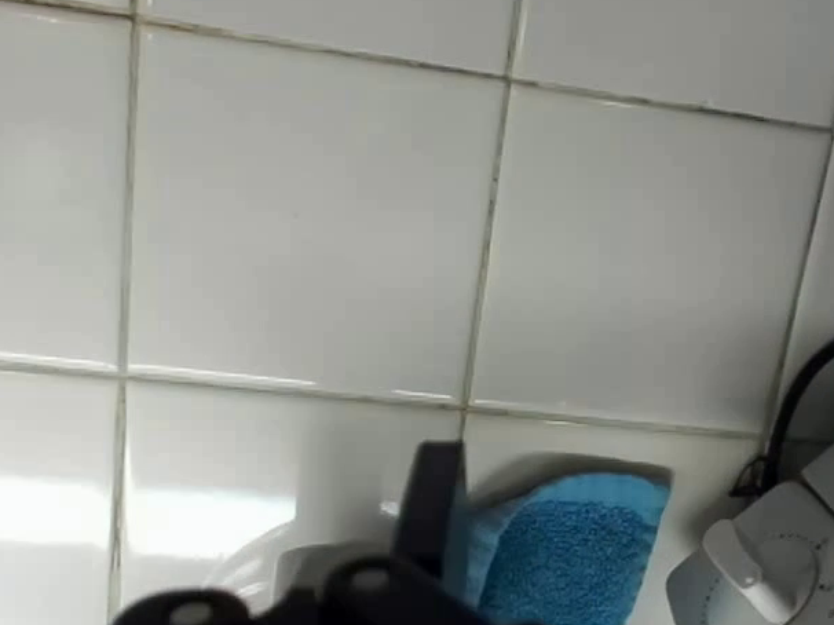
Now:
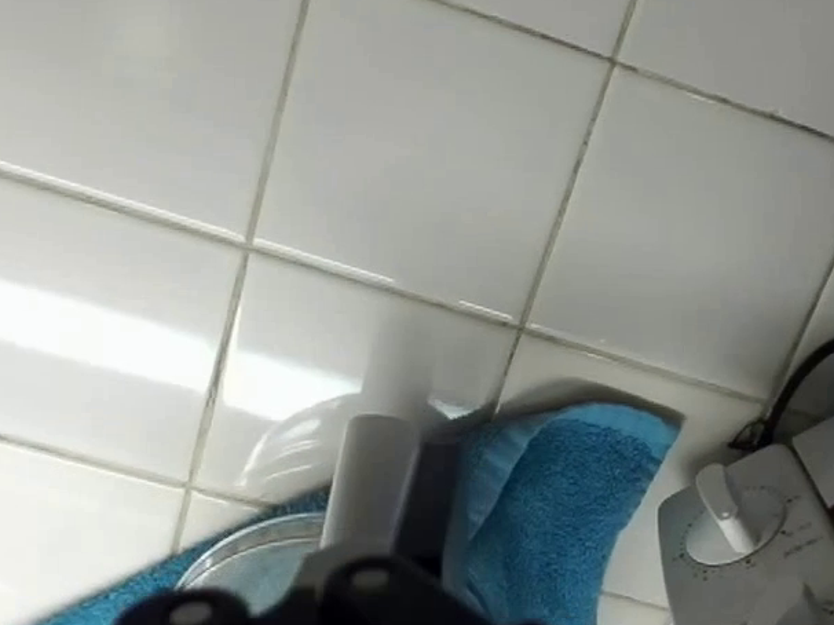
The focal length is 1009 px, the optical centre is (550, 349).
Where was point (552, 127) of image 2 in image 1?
[454, 168]
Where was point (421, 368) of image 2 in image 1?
[360, 475]
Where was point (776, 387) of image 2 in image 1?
[770, 416]
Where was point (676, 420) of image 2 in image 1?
[664, 477]
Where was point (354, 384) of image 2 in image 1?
[288, 508]
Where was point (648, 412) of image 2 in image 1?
[631, 474]
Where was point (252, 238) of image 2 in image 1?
[126, 365]
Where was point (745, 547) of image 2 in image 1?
[780, 614]
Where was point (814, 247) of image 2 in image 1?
[778, 249]
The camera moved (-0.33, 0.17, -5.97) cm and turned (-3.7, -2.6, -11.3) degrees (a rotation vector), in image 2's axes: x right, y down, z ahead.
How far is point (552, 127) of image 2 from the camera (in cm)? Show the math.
Same point in image 1: (454, 168)
Lens distortion: small
Without the rotation = (454, 168) rotated by (3.7, 2.6, 11.3) degrees = (543, 90)
Parallax in y = 90 - 127 = -37 px
Pixels from centre = 90 - 349 = -259 px
Depth = (focal length × move down - pixels from centre × move ahead) / parallax = (1009 × 0.17 - (-259) × (-5.97)) / (-37) = (171.53 - 1546.23) / (-37) = -1374.7 / (-37) = 37.2 cm
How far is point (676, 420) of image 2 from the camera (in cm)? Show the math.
Same point in image 1: (664, 477)
Lens distortion: small
Without the rotation = (664, 477) rotated by (3.7, 2.6, 11.3) degrees = (688, 436)
Parallax in y = 436 - 420 = 16 px
Pixels from centre = 436 - 349 = 87 px
Depth = (focal length × move down - pixels from centre × move ahead) / parallax = (1009 × 0.17 - 87 × (-5.97)) / 16 = (171.53 - (-519.39)) / 16 = 690.92 / 16 = 43.2 cm
